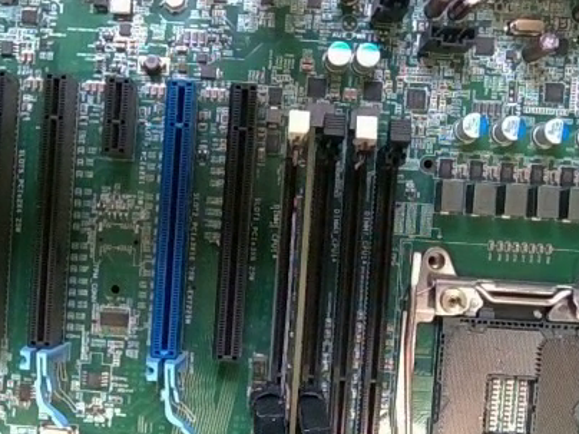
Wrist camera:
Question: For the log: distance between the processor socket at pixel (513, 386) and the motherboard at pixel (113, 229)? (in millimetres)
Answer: Approximately 145 millimetres.

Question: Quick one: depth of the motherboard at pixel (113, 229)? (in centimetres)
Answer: Roughly 18.8 centimetres.

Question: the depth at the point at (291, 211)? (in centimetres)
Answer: 19.1 centimetres or so.

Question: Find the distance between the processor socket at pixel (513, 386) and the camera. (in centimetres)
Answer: It's roughly 19.2 centimetres from the lens.

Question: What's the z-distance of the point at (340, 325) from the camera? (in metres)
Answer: The point at (340, 325) sits about 0.189 metres away.

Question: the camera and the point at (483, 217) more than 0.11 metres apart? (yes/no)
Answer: yes

